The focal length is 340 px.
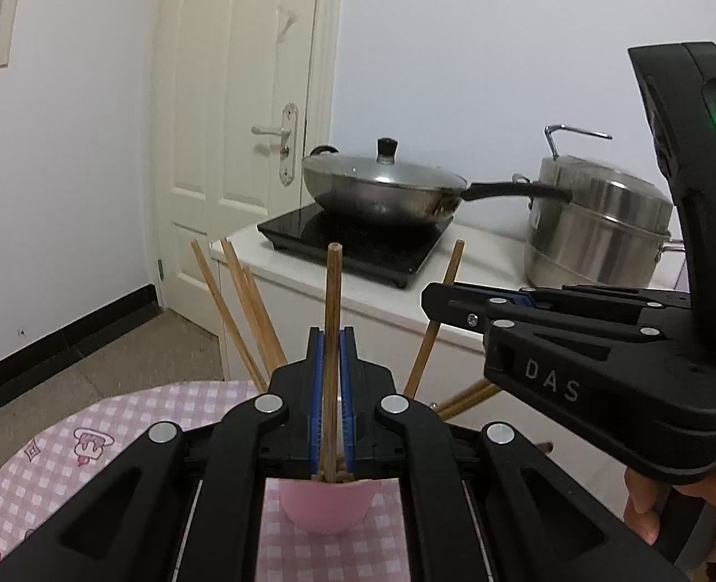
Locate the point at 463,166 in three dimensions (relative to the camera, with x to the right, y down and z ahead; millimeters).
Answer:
(268, -303, 785)

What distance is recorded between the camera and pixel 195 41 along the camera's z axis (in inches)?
36.38

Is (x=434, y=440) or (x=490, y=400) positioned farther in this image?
(x=490, y=400)

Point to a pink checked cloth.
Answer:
[108,453]

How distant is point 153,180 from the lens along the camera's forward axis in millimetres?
1303

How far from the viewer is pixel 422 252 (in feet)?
1.773

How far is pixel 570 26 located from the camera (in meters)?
0.512

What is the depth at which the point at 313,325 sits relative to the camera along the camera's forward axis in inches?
20.53

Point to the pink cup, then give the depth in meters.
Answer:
(329, 512), 0.215 meters

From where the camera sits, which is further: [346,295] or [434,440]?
[346,295]

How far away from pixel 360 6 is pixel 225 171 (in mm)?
733

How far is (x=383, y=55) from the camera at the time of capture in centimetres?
73.5

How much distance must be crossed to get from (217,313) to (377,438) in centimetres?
151.0

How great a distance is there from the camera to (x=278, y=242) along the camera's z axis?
0.556 meters

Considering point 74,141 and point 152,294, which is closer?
point 74,141

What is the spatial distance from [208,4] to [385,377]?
1.404 metres

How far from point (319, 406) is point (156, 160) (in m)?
1.573

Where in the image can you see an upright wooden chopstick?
[333,292]

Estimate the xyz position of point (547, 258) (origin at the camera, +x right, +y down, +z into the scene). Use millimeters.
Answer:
(317, -46, 508)

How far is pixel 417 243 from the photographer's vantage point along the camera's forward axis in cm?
57.6
